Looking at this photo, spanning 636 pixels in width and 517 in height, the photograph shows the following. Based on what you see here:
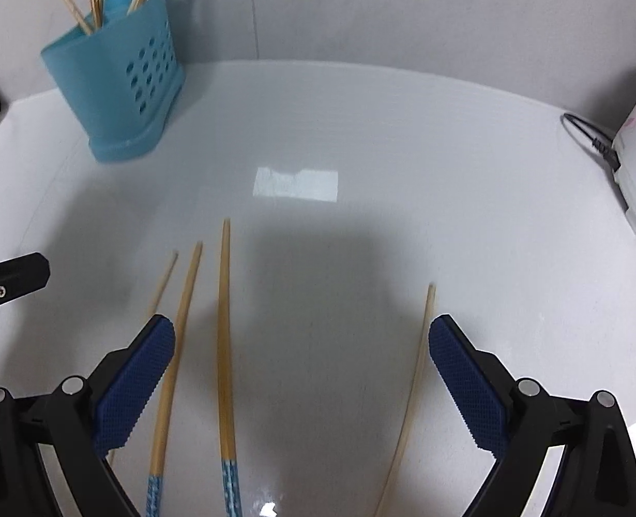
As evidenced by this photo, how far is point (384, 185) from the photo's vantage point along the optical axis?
246mm

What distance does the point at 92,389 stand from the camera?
6.3 centimetres

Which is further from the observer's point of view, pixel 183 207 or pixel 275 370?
pixel 183 207

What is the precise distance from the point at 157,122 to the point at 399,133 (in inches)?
9.16

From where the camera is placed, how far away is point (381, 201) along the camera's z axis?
23.9 centimetres

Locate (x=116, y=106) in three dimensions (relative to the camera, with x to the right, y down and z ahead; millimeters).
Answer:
(-168, -124, 204)

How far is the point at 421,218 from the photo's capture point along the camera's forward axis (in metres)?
0.233

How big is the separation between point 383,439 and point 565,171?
33.2 centimetres

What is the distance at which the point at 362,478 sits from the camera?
0.495 ft

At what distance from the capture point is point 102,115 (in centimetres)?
20.5

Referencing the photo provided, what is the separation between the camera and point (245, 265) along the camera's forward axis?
0.210m

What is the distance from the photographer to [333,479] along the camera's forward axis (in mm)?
150

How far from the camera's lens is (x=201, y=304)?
19.6 centimetres

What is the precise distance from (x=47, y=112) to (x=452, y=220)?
53.9 centimetres

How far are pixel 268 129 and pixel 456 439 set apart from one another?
0.288 meters

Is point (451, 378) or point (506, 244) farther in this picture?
point (506, 244)

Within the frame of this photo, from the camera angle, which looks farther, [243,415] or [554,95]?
[554,95]

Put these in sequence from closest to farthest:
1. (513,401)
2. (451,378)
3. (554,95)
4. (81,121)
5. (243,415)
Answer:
1. (513,401)
2. (451,378)
3. (243,415)
4. (81,121)
5. (554,95)

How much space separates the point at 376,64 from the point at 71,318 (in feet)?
1.326

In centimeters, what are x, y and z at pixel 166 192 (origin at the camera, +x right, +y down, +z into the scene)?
(-12.5, -5.2, 23.6)

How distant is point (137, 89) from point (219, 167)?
10.7 centimetres

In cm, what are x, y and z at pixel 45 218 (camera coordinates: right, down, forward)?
(-26.0, -3.2, 22.1)

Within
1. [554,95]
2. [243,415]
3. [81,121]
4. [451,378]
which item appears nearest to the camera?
[451,378]
